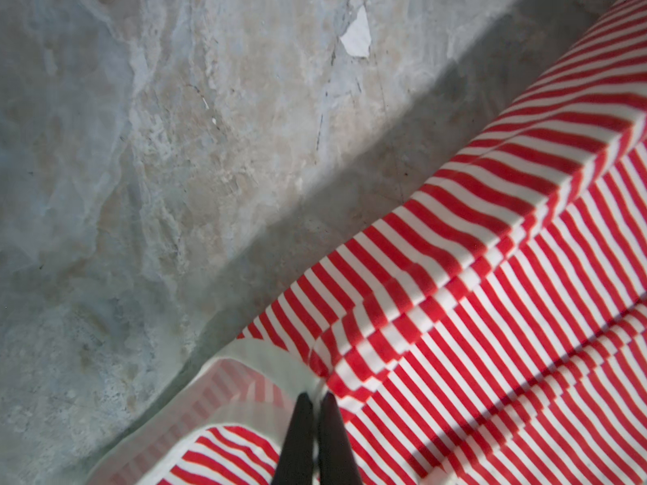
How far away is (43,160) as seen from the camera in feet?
0.407

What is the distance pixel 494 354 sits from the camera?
15.8cm

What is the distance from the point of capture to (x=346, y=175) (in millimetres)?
143

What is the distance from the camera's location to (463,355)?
6.15 inches

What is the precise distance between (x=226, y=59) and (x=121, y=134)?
0.199ft

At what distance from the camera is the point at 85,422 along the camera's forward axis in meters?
0.143

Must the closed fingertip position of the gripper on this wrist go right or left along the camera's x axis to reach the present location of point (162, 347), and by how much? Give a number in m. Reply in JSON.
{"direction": "left", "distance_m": 0.084}

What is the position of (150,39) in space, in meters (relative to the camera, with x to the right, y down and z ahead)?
(-0.080, -0.088, 0.124)

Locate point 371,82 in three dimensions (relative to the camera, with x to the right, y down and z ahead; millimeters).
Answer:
(24, -75, 137)

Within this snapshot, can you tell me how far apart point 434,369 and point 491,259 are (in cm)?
8.2

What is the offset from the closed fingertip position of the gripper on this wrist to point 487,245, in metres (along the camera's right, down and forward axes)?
(0.063, -0.050, 0.007)

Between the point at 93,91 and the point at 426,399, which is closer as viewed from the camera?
the point at 93,91

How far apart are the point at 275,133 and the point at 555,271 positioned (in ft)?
0.545

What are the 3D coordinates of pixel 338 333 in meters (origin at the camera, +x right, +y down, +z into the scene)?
(0.005, 0.033, 0.105)

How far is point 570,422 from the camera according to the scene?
0.544 ft

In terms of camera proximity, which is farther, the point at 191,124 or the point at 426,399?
the point at 426,399

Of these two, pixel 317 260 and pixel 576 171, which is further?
pixel 317 260

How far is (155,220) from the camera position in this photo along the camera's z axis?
13.4 centimetres

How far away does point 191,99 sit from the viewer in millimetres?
130

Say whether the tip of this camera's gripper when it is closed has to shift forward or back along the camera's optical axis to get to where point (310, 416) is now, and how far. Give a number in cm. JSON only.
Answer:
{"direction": "back", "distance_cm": 1.8}

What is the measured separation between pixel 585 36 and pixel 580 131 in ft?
0.227

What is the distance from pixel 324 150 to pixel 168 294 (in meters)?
0.107

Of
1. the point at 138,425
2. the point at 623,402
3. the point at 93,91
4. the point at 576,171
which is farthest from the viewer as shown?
the point at 623,402

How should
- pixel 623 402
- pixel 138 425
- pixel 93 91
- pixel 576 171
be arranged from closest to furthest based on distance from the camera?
pixel 576 171 → pixel 93 91 → pixel 138 425 → pixel 623 402

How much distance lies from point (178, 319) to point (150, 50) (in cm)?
12.4

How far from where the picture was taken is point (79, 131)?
0.124 metres

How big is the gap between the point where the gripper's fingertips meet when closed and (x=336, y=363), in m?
0.013
